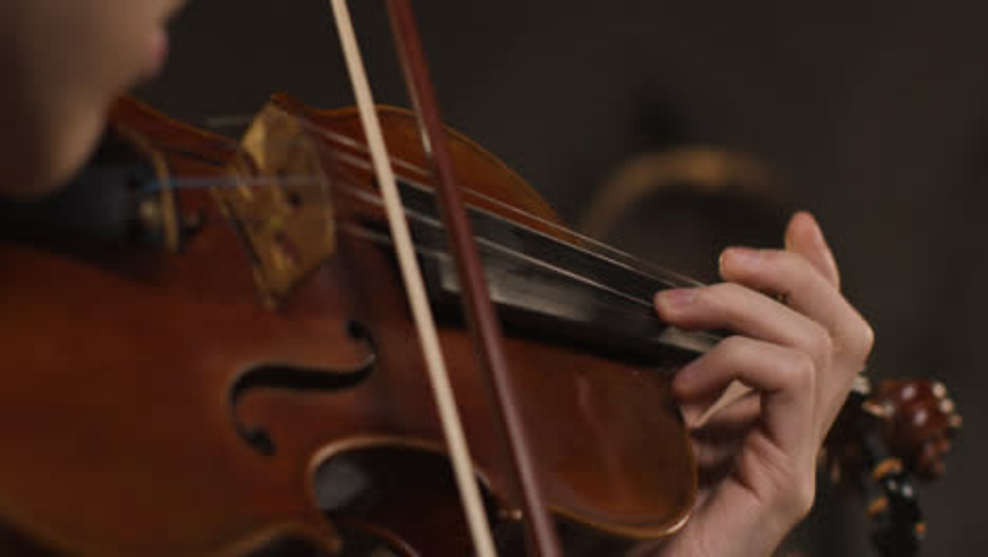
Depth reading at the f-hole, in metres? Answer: 0.273
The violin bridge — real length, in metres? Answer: 0.042
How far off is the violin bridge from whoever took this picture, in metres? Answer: 0.280
